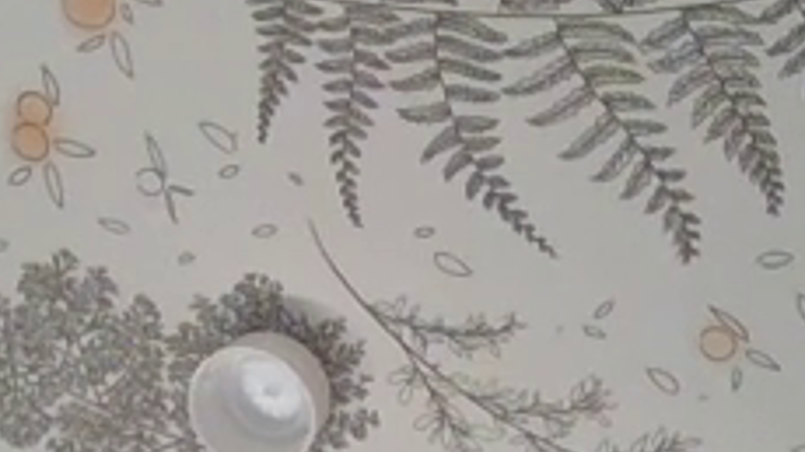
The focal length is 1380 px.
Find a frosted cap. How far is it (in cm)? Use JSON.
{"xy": [264, 390], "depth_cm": 31.1}
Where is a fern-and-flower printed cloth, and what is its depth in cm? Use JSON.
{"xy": [799, 40], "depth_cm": 26.4}
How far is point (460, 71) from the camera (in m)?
0.286
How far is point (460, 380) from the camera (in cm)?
31.0
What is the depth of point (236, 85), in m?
0.303
